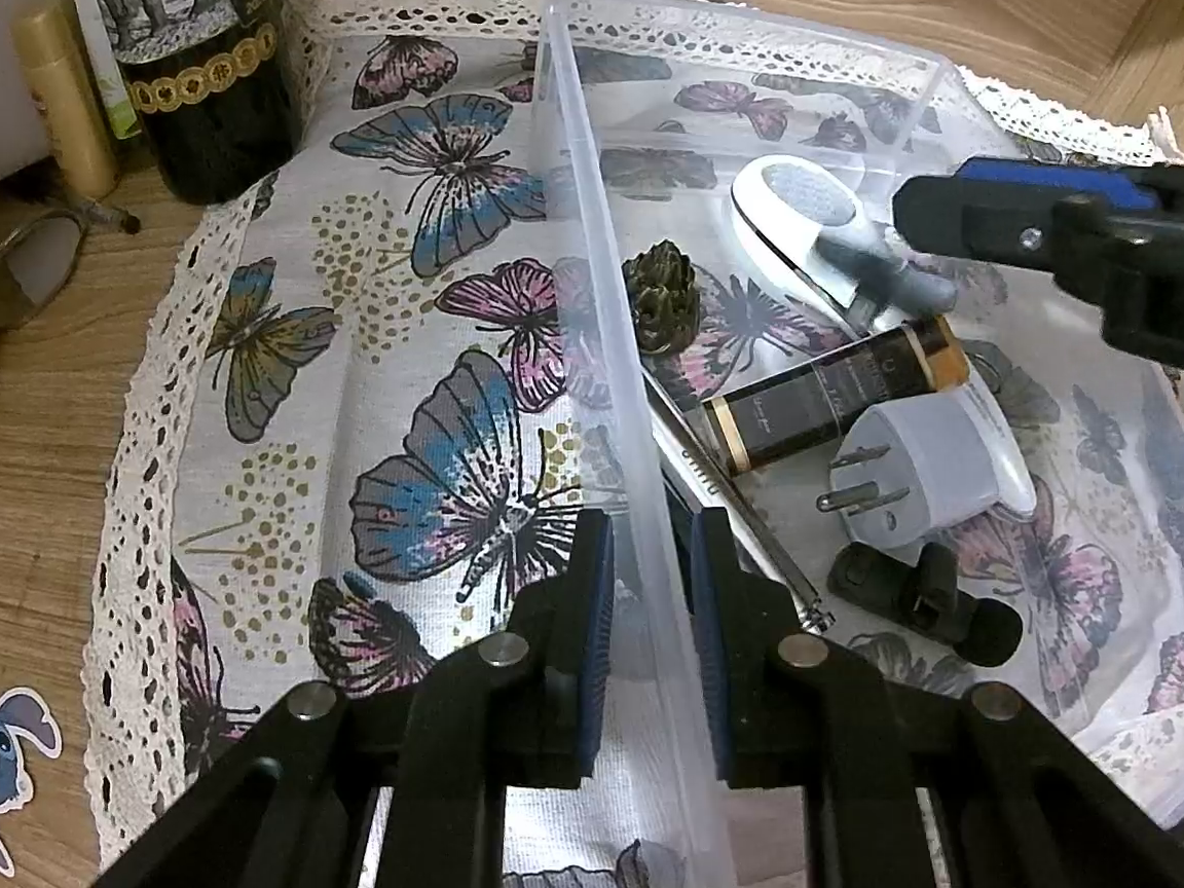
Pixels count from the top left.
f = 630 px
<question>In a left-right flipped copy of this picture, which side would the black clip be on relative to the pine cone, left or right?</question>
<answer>left</answer>
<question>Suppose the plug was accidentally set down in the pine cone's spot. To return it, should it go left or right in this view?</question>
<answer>right</answer>
